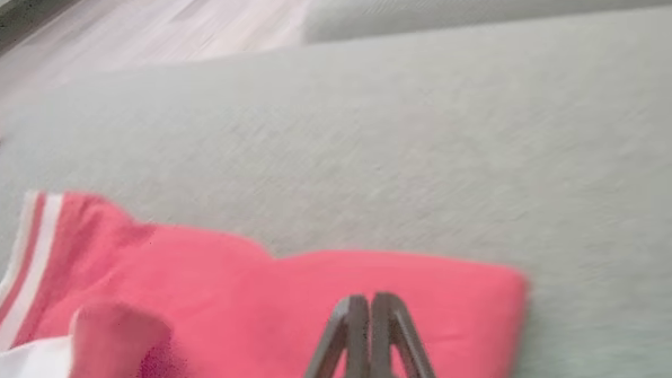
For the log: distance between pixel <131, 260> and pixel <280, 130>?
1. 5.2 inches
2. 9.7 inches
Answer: 1
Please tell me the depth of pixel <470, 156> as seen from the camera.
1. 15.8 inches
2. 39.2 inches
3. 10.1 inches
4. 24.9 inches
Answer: 3
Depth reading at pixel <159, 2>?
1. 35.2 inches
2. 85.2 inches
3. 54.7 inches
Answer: 2
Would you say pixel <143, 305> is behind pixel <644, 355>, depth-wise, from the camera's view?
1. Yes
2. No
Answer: 1
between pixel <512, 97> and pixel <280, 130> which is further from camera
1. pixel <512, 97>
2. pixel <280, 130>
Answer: 2
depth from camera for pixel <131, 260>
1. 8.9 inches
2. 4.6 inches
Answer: 1
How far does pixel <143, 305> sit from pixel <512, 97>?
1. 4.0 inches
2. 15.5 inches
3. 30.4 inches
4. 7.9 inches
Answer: 4
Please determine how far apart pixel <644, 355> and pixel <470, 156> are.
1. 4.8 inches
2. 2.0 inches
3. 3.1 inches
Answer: 1
